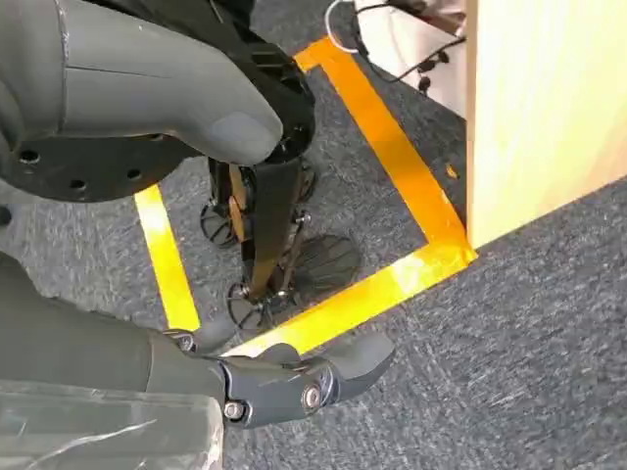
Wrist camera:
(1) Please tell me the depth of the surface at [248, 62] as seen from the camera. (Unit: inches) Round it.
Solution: I'd say 11 in.
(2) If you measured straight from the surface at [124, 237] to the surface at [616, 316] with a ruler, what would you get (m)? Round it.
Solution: 0.80 m
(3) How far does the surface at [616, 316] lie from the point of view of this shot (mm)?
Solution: Depth: 550 mm.
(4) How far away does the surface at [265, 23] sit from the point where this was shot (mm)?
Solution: Its depth is about 891 mm.
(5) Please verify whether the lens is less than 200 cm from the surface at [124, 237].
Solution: Yes
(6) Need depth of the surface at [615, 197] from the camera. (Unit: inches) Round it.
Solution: Its depth is about 24 in.
